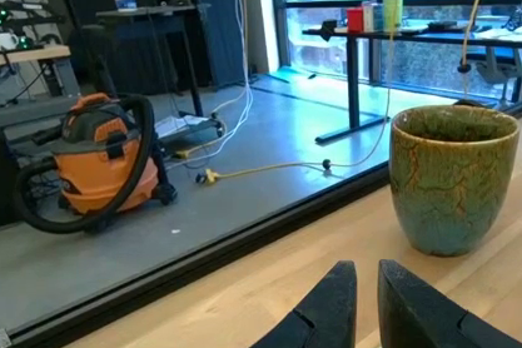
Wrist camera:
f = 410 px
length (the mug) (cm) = 13.7
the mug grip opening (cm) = 9.3
